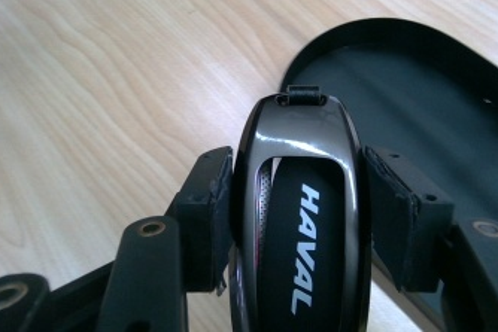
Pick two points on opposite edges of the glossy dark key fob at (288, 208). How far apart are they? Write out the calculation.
Actual size ≈ 3.4 cm
Endpoints: (233, 208), (361, 208)
Size in the image = 361 - 233 = 128 px
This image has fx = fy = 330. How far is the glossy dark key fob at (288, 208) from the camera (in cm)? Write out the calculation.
Depth = focal length × actual size / size in the image = 330 × 3.4 / 128 = 8.8 cm
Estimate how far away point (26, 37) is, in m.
0.28
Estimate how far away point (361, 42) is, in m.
0.26
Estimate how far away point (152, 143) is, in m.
0.24
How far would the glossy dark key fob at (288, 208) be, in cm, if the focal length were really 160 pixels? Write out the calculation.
Depth = focal length × actual size / size in the image = 160 × 3.4 / 128 = 4.2 cm
